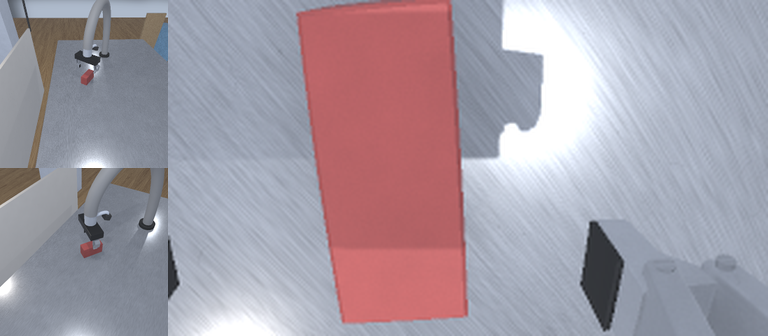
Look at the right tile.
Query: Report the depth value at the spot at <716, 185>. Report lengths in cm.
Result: 22.6cm
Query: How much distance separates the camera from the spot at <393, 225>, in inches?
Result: 6.0in
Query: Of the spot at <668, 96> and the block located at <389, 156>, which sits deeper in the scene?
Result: the spot at <668, 96>
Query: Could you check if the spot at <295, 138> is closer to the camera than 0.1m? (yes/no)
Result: no
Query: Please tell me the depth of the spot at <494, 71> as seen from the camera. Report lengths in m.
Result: 0.200m
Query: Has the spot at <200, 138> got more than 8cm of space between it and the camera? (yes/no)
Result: yes
